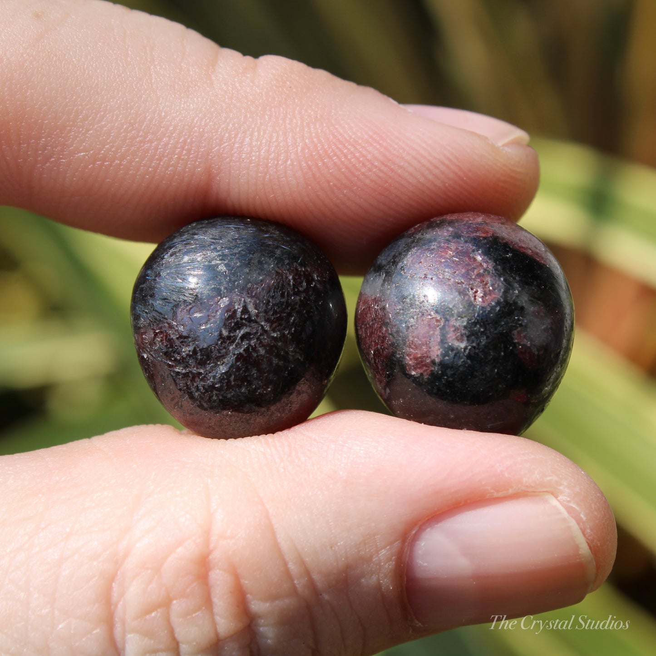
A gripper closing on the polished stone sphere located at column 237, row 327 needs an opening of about 1.7 centimeters.
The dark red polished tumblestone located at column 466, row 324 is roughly 1.8 centimeters across.
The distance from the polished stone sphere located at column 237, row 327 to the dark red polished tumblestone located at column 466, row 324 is 1.8 centimeters.
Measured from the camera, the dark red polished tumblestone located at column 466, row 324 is 7.4 centimeters away.
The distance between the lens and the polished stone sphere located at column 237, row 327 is 7.5 centimeters.
